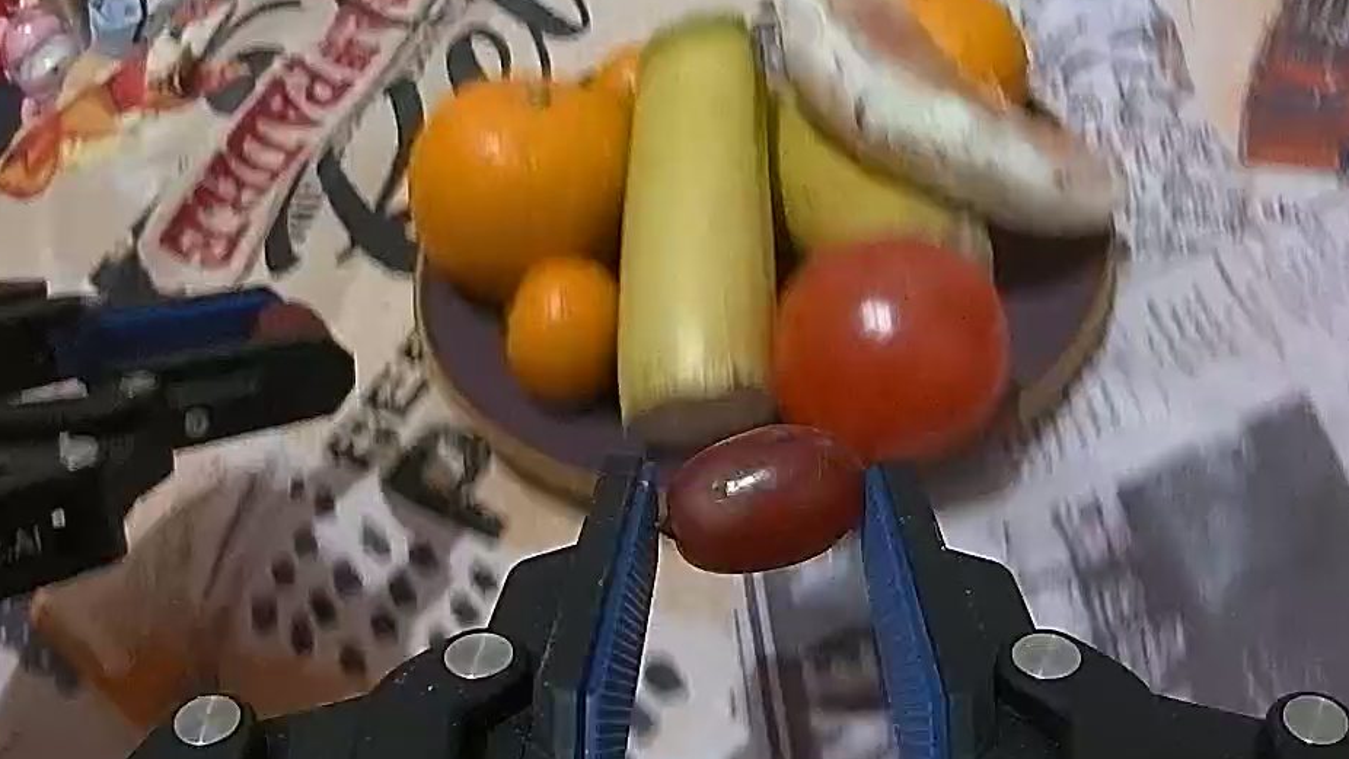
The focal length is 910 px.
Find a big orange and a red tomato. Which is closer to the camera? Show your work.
Big orange: at (513, 181), depth ≈ 21.9 cm
Red tomato: at (893, 338), depth ≈ 16.6 cm
Compare the depths: 16.6 < 21.9
Closer to the camera: red tomato
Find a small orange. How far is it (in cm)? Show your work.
Pixel: (561, 312)
Edge pixels: (561, 257), (561, 405)
Apparent size = 405 − 257 = 148 px
Actual size ≈ 3.5 cm
Depth = focal length × actual size / apparent size = 910 × 3.5 / 148 = 21.5 cm
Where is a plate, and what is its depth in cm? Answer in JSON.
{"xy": [1055, 286], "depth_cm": 21.8}
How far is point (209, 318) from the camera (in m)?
0.173
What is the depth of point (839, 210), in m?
0.221
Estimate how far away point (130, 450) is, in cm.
11.4
